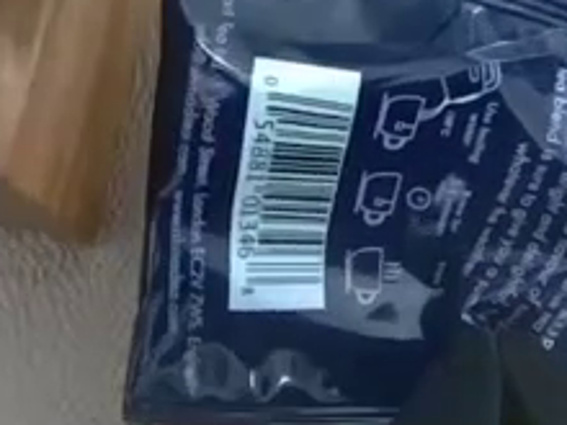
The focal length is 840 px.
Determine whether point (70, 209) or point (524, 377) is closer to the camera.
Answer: point (524, 377)
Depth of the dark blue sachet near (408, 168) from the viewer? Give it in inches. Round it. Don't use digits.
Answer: four inches
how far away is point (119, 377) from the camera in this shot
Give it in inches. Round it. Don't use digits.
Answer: five inches
